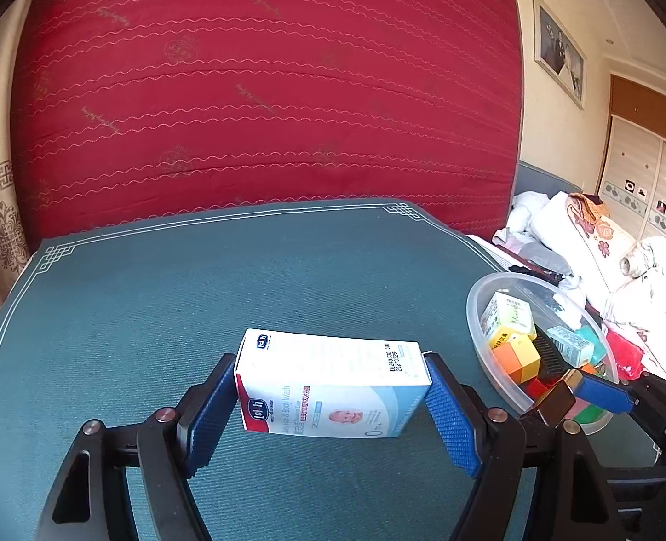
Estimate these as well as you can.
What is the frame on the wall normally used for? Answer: It is used to display a picture.
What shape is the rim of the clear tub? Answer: The rim is round.
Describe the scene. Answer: A black gripper with blue pads is around a mostly white carton above a dark teal surface with a pale decorative border. To the right is a clear tub of small colourful items, with a second gripper partly in view. Behind are a quilted red fabric panel, a pile of bedding or cloth, and a framed picture on the wall.
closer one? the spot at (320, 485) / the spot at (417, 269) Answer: the spot at (320, 485)
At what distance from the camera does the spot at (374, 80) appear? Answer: 0.552 metres
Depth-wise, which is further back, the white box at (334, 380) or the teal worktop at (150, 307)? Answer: the teal worktop
